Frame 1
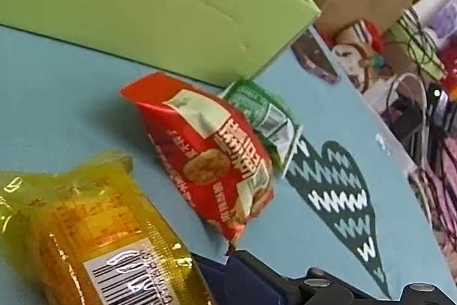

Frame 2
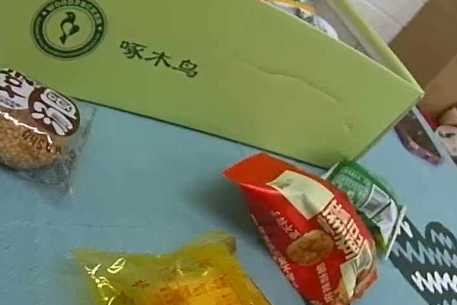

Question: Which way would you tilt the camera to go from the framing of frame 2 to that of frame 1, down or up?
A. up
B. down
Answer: B

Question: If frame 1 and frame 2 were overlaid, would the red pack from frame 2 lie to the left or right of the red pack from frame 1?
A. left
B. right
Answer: B

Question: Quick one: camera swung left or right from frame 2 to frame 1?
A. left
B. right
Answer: B

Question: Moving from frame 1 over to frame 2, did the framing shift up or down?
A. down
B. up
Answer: B

